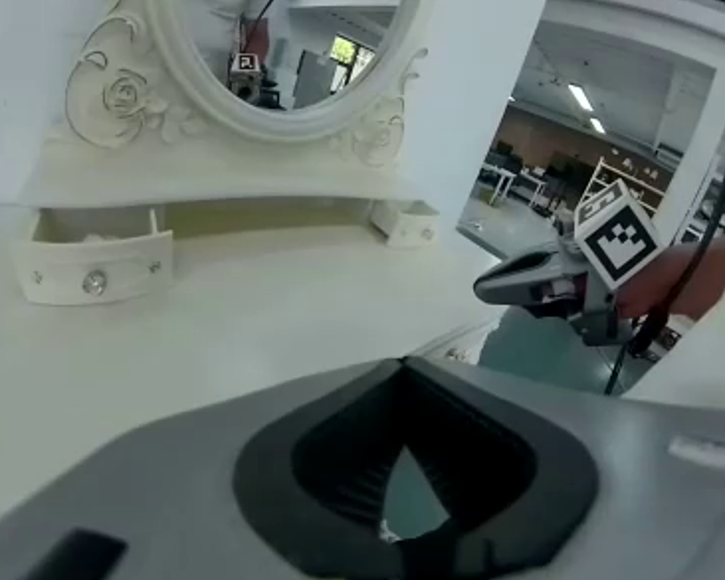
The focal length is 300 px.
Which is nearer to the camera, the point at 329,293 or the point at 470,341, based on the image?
the point at 329,293

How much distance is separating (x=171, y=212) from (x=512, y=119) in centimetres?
559.8

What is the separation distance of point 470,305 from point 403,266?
14.5cm

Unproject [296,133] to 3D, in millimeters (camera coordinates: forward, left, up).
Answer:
(499, 129, 285)

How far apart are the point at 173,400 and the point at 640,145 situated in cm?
613.3

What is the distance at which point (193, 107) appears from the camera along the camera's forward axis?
376 millimetres

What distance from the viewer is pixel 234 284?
38.8cm

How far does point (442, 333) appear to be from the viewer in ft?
1.465

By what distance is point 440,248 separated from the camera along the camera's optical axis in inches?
26.86

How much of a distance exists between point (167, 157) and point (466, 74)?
792 millimetres

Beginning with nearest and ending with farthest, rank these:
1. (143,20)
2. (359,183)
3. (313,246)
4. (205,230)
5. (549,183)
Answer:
(143,20) < (205,230) < (313,246) < (359,183) < (549,183)

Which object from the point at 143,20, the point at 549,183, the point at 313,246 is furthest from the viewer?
the point at 549,183

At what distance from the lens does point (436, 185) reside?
928 millimetres

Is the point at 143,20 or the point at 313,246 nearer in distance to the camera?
the point at 143,20

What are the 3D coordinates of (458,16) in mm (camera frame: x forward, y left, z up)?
(523, -234, 673)

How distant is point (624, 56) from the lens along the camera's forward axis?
2025 millimetres

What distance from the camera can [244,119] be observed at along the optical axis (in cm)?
43.1

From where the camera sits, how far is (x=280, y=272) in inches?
17.22

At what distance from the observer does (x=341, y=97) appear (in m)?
0.525

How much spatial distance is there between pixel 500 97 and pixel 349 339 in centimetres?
103.3

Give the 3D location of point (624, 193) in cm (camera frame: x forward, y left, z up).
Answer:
(19.6, -23.1, 7.4)

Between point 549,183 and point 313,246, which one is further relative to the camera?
point 549,183

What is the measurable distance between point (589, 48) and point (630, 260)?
14.387ft
